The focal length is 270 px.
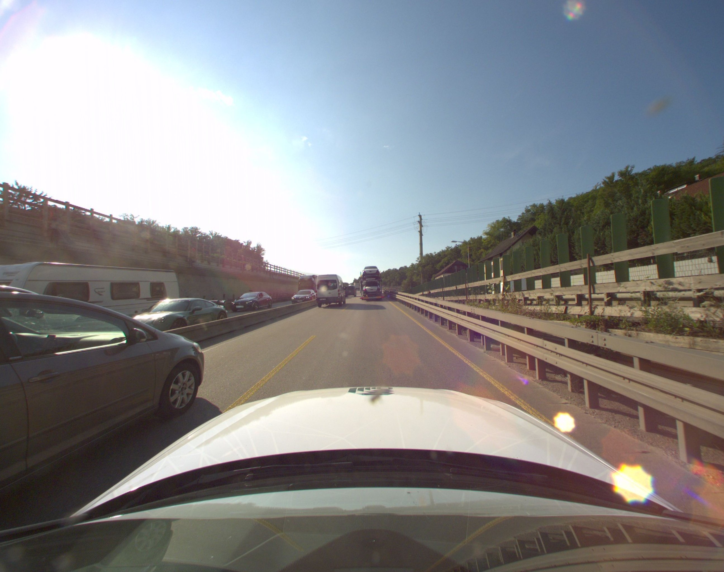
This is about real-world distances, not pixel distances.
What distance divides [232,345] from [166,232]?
58.9ft

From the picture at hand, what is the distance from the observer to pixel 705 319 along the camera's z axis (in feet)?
9.59

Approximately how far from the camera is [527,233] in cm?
5323

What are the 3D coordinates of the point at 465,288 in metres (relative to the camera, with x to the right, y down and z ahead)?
(4.50, 0.17, 12.43)

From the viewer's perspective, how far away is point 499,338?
5.40 m

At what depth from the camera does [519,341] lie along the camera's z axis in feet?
15.6

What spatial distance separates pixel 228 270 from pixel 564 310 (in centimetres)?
3107

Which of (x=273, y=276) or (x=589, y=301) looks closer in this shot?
(x=589, y=301)

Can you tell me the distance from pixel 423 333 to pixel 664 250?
5.83m

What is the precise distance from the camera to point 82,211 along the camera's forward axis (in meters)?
14.4

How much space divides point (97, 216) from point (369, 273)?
66.6 ft

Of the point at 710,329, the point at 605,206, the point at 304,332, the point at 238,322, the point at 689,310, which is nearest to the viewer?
the point at 710,329

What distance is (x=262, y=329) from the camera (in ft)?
34.4

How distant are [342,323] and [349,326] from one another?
1069mm

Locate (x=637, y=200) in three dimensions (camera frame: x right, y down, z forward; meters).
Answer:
(11.96, -3.67, 11.96)

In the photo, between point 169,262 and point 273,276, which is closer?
point 169,262

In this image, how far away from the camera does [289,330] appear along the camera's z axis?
9915mm

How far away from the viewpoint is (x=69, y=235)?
1370 centimetres

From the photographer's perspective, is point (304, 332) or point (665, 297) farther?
point (304, 332)

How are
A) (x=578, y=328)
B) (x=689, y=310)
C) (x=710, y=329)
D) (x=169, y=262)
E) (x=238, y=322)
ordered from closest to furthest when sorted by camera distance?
(x=710, y=329) < (x=689, y=310) < (x=578, y=328) < (x=238, y=322) < (x=169, y=262)

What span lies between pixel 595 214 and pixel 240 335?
17.9m

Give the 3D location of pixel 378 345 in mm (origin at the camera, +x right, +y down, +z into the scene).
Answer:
(290, 1569, 7065)

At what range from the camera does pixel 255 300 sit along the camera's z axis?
2149 centimetres
